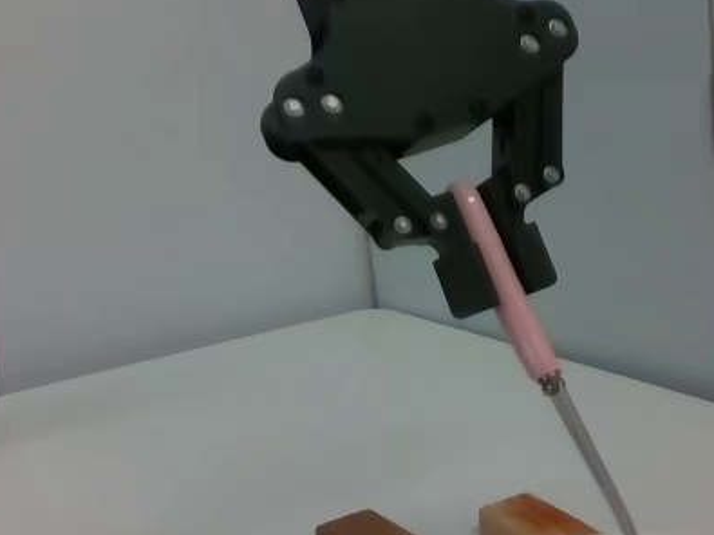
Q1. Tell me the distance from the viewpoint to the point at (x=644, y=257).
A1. ~70.8 cm

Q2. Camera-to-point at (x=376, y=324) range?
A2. ~93.9 cm

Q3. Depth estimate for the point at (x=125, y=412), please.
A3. ~76.4 cm

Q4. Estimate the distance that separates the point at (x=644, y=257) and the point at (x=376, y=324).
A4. ~29.1 cm

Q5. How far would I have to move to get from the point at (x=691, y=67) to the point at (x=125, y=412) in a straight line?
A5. ~43.6 cm

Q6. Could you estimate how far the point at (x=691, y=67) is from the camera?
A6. ~64.3 cm

